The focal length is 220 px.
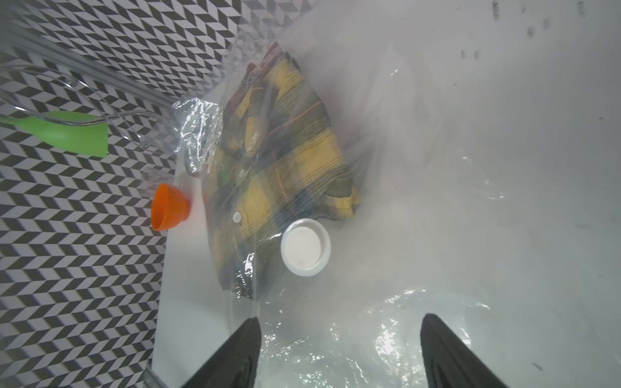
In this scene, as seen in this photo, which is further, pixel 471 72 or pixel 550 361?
pixel 471 72

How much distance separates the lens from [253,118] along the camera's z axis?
0.314 m

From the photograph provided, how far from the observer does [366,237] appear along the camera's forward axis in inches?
9.49

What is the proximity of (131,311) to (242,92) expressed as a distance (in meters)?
0.639

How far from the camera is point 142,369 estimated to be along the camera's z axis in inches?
23.94

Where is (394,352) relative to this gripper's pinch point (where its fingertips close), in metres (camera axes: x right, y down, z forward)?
(0.075, 0.088, 0.112)

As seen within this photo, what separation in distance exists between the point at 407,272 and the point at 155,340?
676mm

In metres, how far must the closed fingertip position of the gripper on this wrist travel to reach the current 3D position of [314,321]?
0.189

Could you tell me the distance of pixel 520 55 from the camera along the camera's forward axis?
18.9 centimetres

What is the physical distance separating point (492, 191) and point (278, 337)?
0.929ft

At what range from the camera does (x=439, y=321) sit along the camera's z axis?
0.078 m

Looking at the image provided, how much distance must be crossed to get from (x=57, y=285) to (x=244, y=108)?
599 millimetres

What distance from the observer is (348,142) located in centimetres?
27.1

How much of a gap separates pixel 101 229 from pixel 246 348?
0.701 metres

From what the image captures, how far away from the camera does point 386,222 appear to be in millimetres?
234

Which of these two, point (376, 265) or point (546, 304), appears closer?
point (546, 304)

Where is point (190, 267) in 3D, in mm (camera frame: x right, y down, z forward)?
(-277, 156, 503)

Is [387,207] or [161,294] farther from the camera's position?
[161,294]

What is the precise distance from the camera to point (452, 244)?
0.198 meters

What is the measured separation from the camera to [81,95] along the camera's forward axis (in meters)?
0.536

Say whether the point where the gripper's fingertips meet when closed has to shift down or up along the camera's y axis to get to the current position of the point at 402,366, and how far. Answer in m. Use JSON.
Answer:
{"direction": "down", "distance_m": 0.097}

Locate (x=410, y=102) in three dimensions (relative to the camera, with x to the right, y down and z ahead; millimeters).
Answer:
(111, -96, 240)

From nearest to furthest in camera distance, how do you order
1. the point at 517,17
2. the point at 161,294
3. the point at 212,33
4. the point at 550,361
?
the point at 550,361
the point at 517,17
the point at 212,33
the point at 161,294

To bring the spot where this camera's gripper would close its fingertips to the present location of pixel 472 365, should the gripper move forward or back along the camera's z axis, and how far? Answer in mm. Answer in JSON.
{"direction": "back", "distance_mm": 35}

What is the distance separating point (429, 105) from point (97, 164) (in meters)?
0.752

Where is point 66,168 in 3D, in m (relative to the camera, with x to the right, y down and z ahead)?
(-0.582, -0.058, 0.517)

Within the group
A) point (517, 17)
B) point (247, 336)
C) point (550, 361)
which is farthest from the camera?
point (517, 17)
